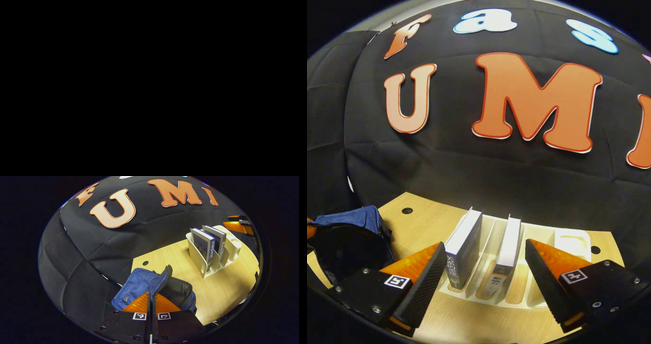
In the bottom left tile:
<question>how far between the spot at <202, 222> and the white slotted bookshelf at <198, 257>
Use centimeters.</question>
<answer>Roughly 46.2cm</answer>
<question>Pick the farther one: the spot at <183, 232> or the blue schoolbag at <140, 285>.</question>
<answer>The spot at <183, 232></answer>
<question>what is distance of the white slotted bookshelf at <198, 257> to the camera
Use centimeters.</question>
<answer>Roughly 34.7cm</answer>
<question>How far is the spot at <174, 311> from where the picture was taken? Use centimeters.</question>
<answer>Roughly 7.4cm</answer>
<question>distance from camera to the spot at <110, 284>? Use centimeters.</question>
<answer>Roughly 71.5cm</answer>
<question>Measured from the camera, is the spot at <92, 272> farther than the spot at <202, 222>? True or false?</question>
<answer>True</answer>
